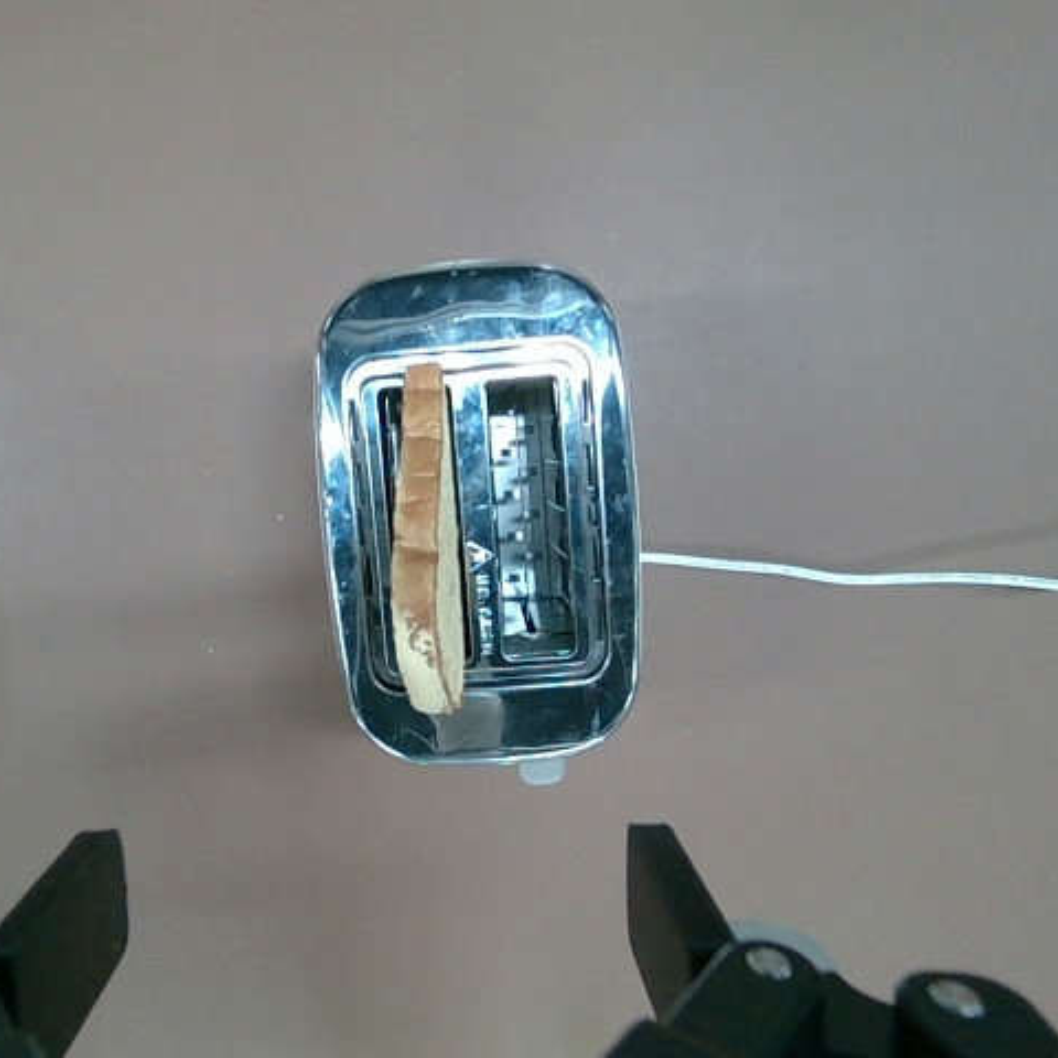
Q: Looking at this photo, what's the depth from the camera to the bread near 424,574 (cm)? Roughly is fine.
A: 34 cm
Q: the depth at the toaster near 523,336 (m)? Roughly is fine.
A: 0.40 m
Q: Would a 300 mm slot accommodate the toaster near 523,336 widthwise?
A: yes
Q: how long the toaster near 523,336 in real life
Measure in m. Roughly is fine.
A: 0.25 m
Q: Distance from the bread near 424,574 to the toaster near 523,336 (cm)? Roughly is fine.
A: 14 cm
